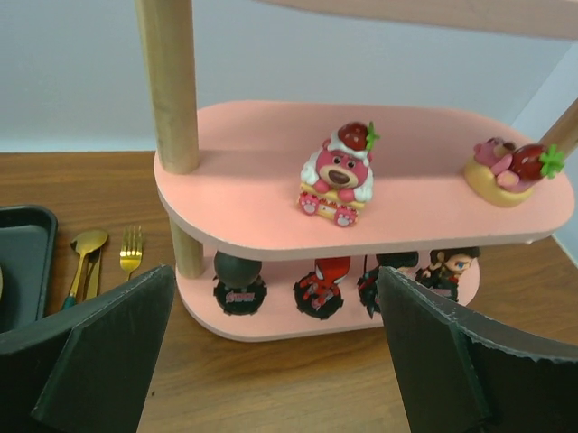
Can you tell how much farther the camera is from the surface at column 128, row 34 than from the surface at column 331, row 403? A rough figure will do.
~7 centimeters
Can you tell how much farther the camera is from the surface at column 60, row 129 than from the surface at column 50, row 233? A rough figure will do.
~10 centimeters
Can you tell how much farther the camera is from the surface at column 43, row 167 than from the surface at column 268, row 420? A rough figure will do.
~16 centimeters
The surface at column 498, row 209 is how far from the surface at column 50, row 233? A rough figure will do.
~48 centimeters
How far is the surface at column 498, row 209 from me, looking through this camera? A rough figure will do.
~30 centimeters
